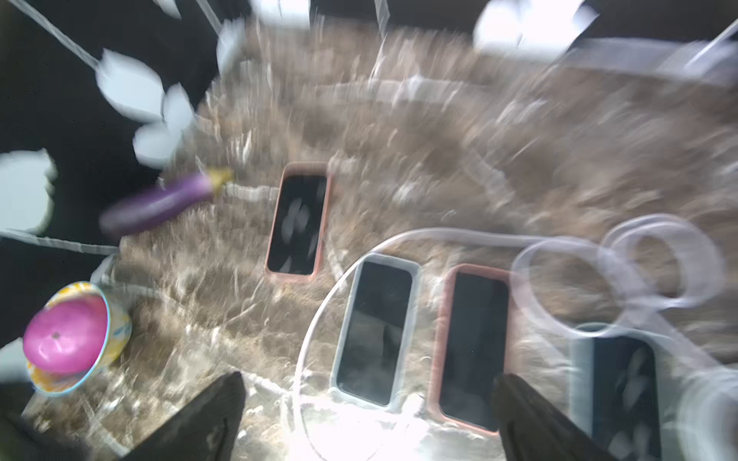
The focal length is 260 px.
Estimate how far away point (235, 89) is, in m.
0.451
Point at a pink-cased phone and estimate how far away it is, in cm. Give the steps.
Position in the image: (296, 168)
Opposite edges: (290, 281), (306, 161)
Span in the image = sqrt((306 - 290)^2 + (281 - 161)^2) = 121 px
Actual span: about 16.4 cm
Depth = focal length * actual span / span in the image = 260 * 16.4 / 121 = 35.2 cm
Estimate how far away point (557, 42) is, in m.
0.352
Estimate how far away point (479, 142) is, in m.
0.338
